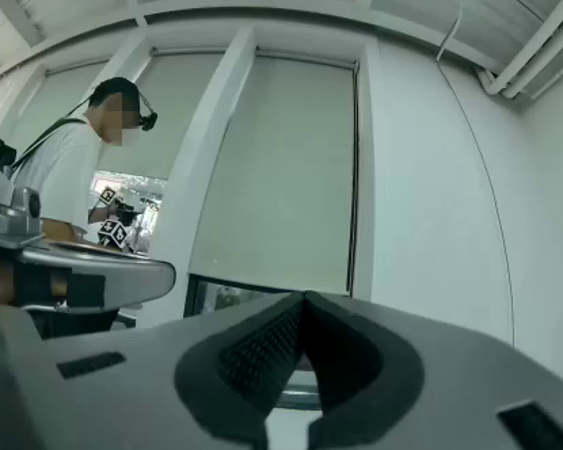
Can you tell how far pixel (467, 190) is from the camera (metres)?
~0.755 m.
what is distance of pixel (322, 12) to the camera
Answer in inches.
~34.4 in.
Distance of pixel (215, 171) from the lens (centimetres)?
~99.3 cm.
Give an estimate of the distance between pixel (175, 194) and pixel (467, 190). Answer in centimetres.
~131.8 cm.
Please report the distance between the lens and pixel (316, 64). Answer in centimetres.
~115.0 cm.
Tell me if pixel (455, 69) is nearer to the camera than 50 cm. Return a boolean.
False
